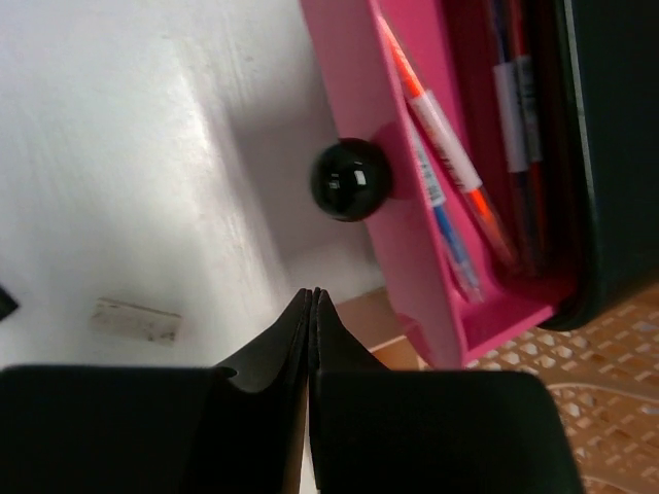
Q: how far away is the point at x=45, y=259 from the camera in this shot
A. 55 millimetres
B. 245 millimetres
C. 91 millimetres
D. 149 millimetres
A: B. 245 millimetres
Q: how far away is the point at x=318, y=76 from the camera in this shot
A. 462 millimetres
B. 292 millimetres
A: B. 292 millimetres
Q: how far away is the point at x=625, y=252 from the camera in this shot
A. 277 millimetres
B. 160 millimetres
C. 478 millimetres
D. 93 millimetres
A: B. 160 millimetres
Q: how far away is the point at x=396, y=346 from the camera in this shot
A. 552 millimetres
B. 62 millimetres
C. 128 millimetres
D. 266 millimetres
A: D. 266 millimetres
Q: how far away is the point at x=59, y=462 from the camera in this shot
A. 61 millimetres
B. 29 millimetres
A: B. 29 millimetres
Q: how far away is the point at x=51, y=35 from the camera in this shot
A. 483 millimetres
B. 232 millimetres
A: B. 232 millimetres
